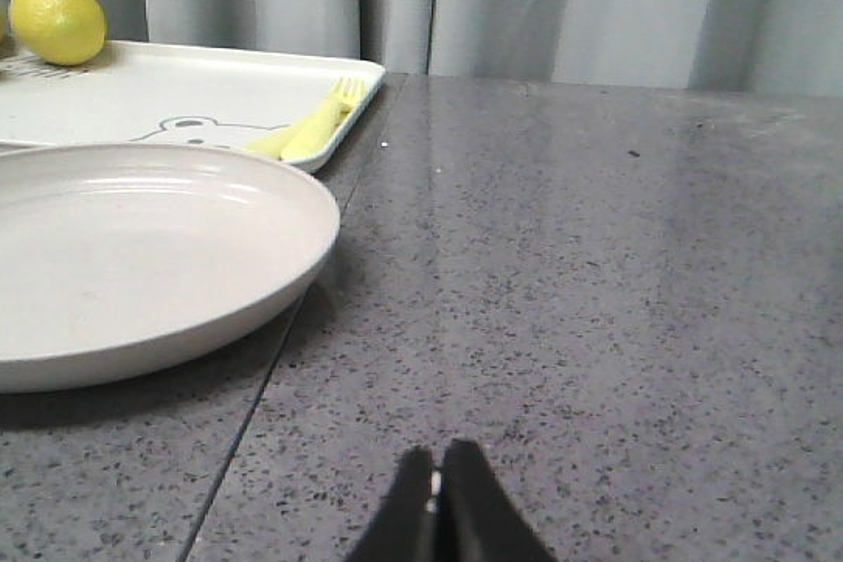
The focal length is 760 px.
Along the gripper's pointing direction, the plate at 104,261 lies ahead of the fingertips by twenty-one centimetres.
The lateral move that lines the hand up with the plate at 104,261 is fourteen centimetres to the left.
